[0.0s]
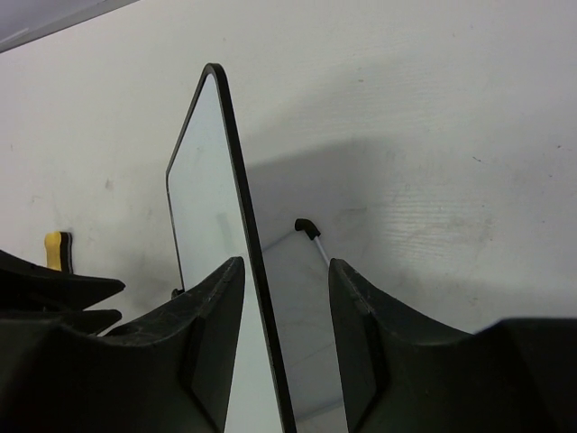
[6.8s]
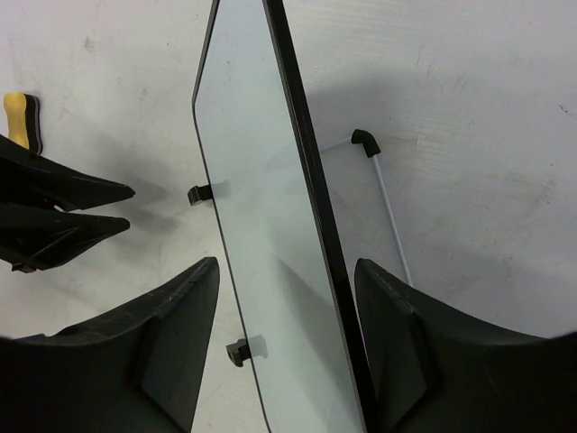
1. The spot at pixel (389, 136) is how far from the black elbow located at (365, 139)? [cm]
My estimate is 1.8 cm.
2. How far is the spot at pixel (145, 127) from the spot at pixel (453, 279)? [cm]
Around 32.0 cm.
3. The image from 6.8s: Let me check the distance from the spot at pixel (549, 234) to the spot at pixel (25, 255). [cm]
roughly 39.6 cm
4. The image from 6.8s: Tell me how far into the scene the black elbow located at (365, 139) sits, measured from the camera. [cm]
Maybe 27.9 cm.
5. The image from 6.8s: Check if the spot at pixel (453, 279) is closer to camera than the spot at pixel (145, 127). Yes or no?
Yes.
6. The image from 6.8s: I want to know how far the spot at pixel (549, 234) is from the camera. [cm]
I'd say 23.9 cm.
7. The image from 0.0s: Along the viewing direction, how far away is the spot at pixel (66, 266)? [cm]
The depth is 50.0 cm.
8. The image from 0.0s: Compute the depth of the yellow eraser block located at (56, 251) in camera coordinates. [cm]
Close to 49.8 cm.
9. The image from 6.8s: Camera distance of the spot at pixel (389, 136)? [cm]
It's roughly 27.4 cm from the lens.
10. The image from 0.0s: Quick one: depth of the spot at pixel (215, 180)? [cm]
Close to 21.5 cm.
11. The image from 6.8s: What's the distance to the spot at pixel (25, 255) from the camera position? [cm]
I'd say 28.7 cm.
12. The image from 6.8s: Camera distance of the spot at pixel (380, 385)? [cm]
10.9 cm, roughly.
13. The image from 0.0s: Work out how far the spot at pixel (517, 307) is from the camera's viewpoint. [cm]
The camera is 24.5 cm from the spot at pixel (517, 307).
